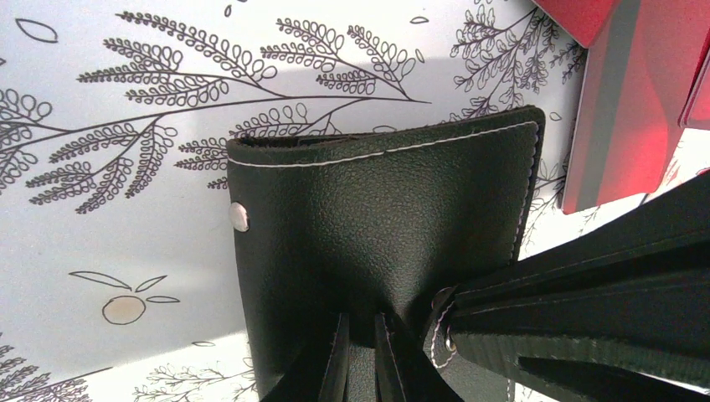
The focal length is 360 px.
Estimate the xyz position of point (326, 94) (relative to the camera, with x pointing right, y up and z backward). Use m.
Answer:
(-0.007, 0.025, -0.084)

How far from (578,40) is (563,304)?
0.248 feet

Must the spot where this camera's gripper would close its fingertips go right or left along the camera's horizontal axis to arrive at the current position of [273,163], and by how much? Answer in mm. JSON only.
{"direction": "left", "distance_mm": 18}

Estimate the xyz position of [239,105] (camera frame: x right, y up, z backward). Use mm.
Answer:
(-25, 20, -78)

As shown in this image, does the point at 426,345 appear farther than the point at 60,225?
Yes

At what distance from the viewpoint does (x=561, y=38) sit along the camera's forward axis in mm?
105

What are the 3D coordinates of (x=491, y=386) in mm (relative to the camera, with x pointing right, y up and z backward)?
(48, -66, -128)

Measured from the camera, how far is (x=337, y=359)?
71 millimetres

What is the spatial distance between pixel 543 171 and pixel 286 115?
88mm

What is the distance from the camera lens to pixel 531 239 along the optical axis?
13.1 cm

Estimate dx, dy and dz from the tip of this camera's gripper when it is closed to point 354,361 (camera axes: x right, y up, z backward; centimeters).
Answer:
(-0.2, -0.9, -0.3)

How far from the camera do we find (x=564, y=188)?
0.12m

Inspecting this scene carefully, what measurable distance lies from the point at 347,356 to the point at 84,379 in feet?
0.21

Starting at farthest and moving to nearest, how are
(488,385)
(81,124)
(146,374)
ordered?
(488,385) > (146,374) > (81,124)

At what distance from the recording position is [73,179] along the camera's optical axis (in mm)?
71

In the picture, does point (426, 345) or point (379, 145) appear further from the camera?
point (426, 345)

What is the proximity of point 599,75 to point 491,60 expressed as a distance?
0.04 meters

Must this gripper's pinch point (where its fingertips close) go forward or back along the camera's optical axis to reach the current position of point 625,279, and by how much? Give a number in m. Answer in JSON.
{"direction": "back", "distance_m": 0.021}

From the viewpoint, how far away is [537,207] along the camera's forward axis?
126 mm

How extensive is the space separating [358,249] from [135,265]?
0.05 m

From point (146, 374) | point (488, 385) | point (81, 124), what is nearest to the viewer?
point (81, 124)

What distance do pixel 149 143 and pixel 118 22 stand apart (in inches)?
0.89

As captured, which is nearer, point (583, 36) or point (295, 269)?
point (295, 269)

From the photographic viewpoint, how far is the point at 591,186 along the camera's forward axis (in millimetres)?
129

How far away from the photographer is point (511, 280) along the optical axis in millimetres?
87

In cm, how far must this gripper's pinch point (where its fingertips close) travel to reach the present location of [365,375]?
1.7

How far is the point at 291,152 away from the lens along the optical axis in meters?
0.07
